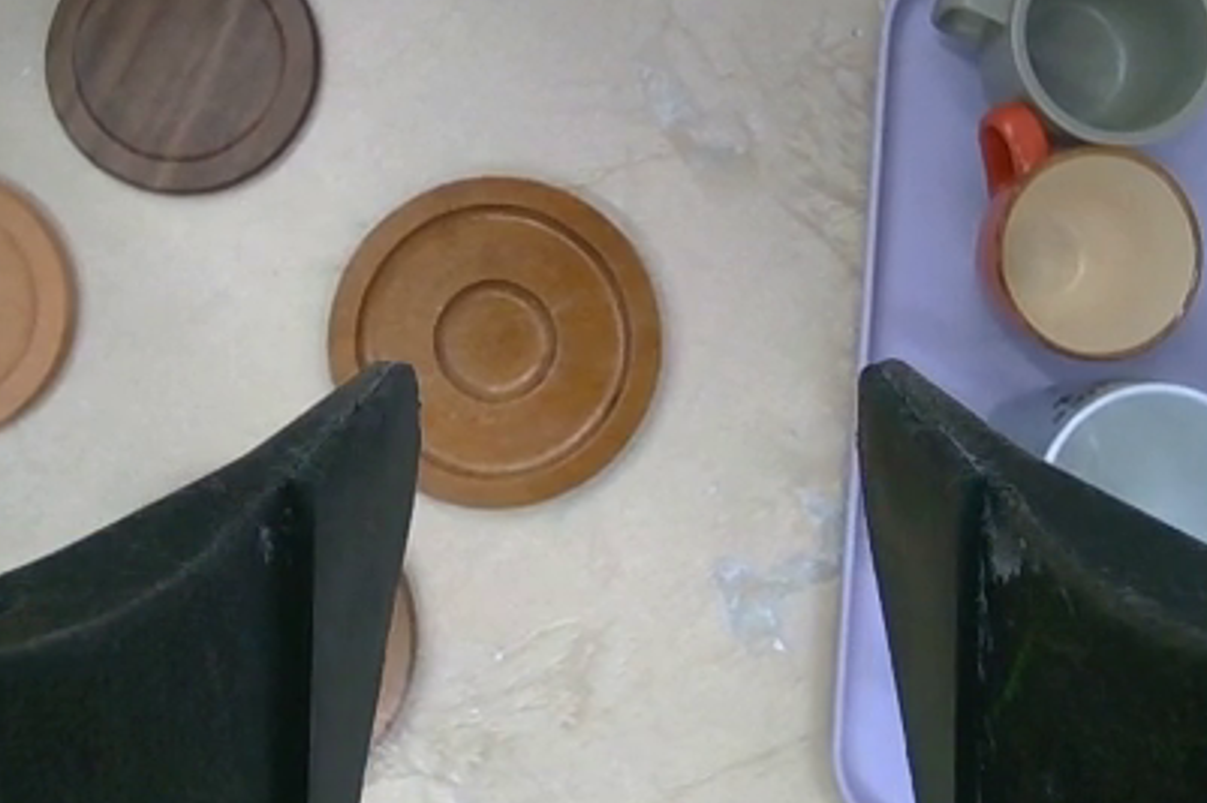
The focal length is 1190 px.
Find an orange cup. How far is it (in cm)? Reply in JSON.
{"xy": [1091, 233], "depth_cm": 35.6}
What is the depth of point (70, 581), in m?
0.080
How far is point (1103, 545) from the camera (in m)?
0.087
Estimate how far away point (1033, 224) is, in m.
0.354
